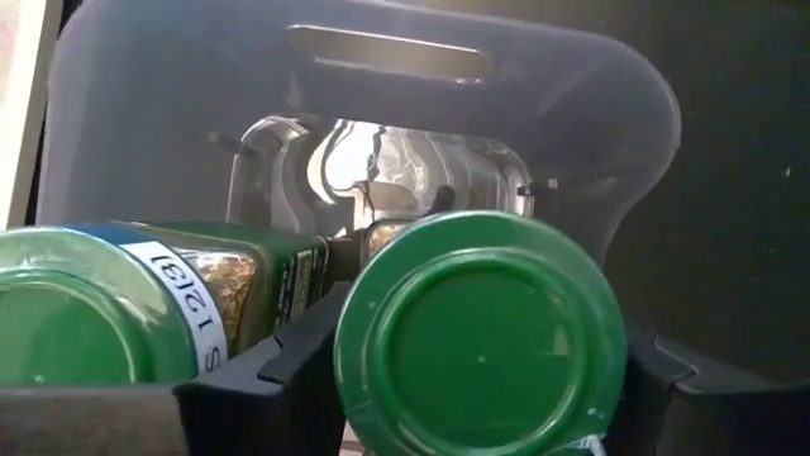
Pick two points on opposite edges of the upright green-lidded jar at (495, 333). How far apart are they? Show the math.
Physical size ≈ 4.4 cm
Edges: (337, 333), (624, 333)
Apparent size = 624 - 337 = 287 px
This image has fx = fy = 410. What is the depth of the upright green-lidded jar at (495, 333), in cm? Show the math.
Distance from the camera = focal length × physical size / apparent size = 410 × 4.4 / 287 = 6.3 cm
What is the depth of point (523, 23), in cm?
16.9
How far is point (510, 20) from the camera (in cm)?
16.9
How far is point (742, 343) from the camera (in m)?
0.173
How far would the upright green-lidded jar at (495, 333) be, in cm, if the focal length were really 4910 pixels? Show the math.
Distance from the camera = focal length × physical size / apparent size = 4910 × 4.4 / 287 = 75.3 cm
